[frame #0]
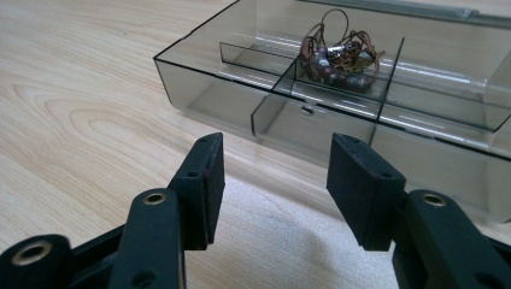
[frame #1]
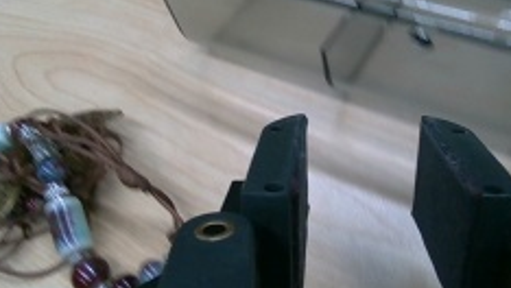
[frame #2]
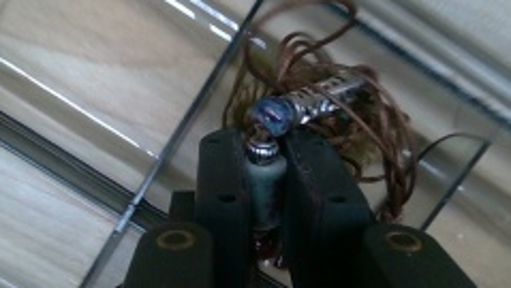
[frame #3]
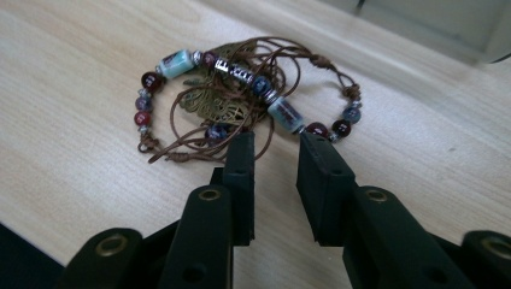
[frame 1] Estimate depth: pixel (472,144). 8.2 centimeters.
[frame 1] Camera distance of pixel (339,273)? 12.3 centimeters.
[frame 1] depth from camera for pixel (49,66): 20.4 centimeters.
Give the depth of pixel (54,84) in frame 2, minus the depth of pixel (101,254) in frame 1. -2.2 centimeters.
